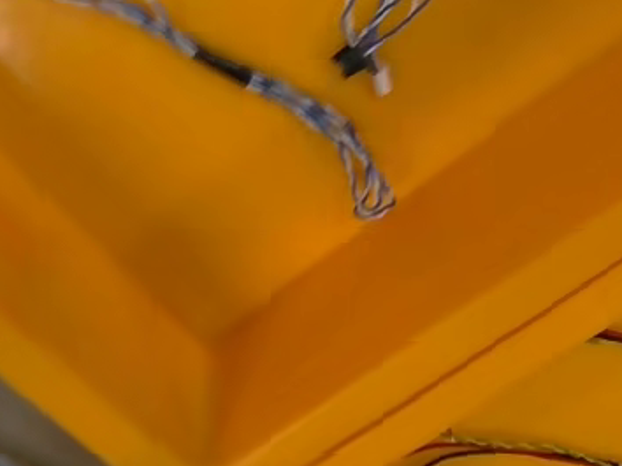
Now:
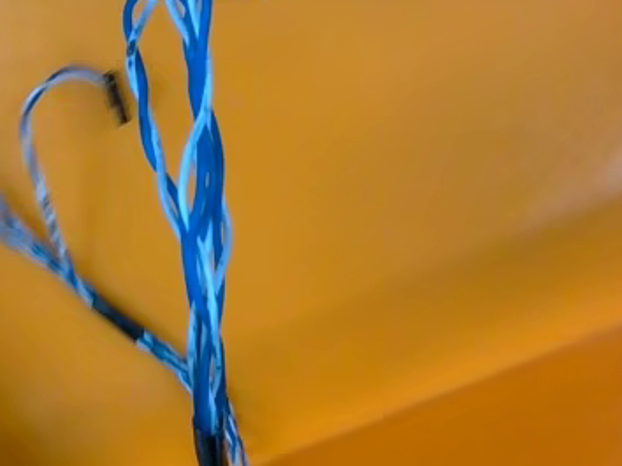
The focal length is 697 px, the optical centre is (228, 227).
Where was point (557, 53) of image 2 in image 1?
out of view
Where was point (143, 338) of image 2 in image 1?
[252, 80]
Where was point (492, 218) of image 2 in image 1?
out of view
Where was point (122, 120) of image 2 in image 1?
out of view
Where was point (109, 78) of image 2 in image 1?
out of view
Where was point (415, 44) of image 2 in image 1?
out of view
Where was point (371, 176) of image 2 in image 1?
out of view
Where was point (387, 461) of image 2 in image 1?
[533, 140]
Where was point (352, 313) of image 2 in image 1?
out of view
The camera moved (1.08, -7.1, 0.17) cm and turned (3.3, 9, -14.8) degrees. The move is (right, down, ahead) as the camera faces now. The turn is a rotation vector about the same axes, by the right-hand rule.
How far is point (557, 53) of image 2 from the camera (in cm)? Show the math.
Match in image 1: out of view, so can't triangulate
Depth by eye ≈ 19.8 cm
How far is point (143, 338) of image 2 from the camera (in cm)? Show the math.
Match in image 1: (252, 80)
Lens distortion: small
Corrected for the turn = (252, 80) rotated by (-3.3, -9, 14.8) degrees = (175, 118)
Parallax in y = 118 - 338 = -220 px
Pixels from centre = 118 - 227 = -109 px
Depth = (focal length · move down - pixels from centre · move ahead) / parallax = (697 · (-7.1) - (-109) · 0.17) / (-220) = (-4948.7 - (-18.53)) / (-220) = -4930.17 / (-220) = 22.4 cm
